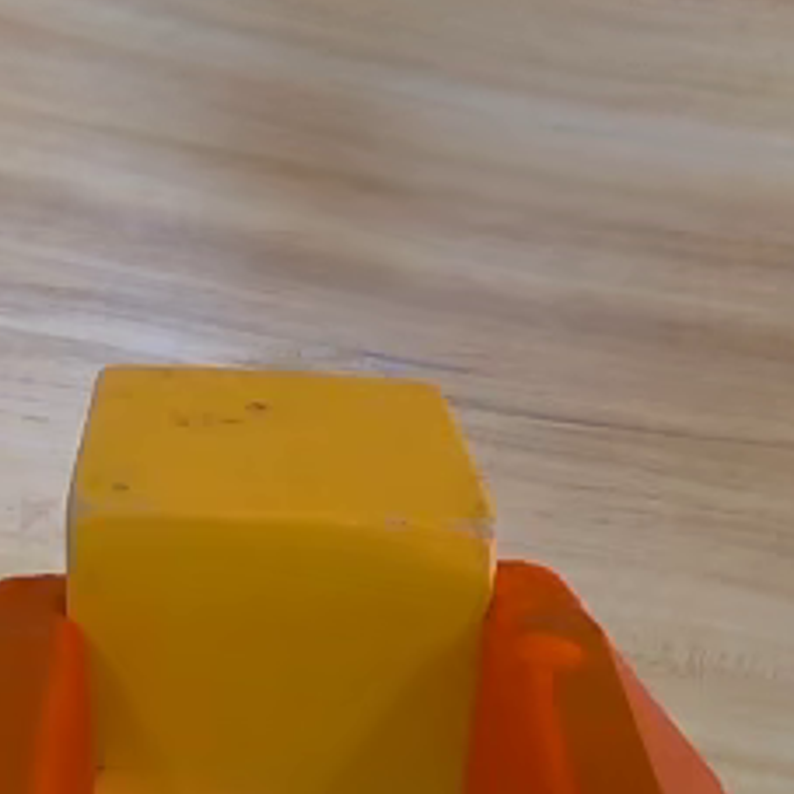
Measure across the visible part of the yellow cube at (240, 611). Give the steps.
Actual size ≈ 4.0 cm
Edges: (67, 605), (479, 621)
Size in the image = √((479 − 67)² + (621 − 605)²) = 412 px
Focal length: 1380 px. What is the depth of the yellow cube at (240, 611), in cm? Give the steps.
Depth = focal length × actual size ÷ size in the image = 1380 × 4.0 ÷ 412 = 13.4 cm
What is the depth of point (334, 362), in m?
0.298
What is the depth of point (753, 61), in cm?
27.1
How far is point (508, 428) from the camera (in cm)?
30.2
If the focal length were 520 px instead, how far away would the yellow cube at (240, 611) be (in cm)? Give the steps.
Depth = focal length × actual size ÷ size in the image = 520 × 4.0 ÷ 412 = 5.0 cm
